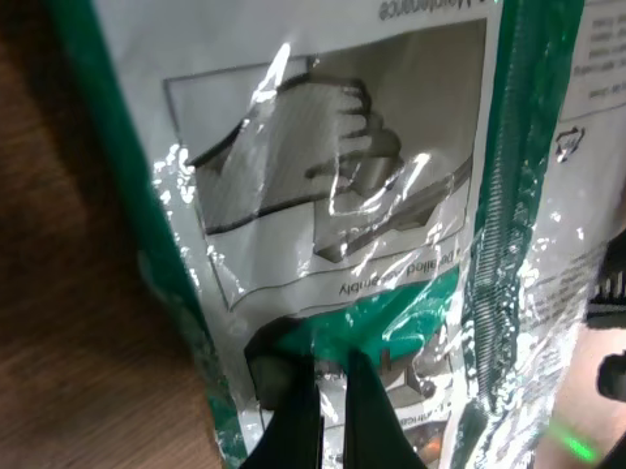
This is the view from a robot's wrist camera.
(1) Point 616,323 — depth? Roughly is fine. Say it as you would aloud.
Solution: Sixteen centimetres
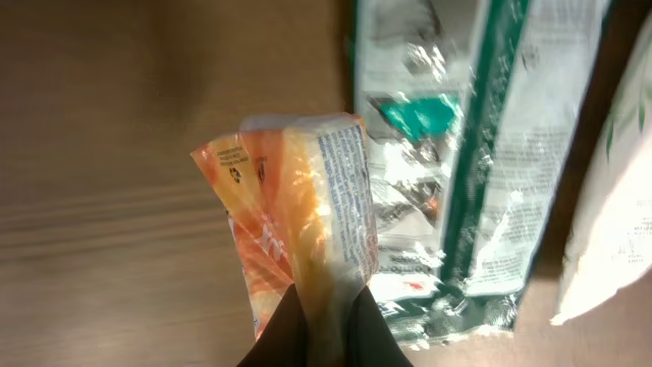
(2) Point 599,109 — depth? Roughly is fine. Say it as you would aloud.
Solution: Twenty centimetres
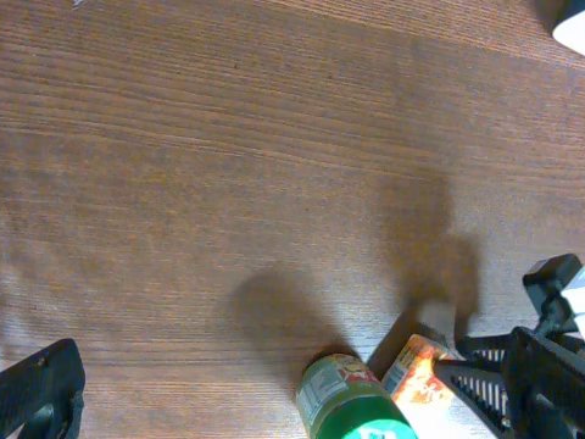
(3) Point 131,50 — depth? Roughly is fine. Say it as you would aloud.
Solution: Twenty-six centimetres
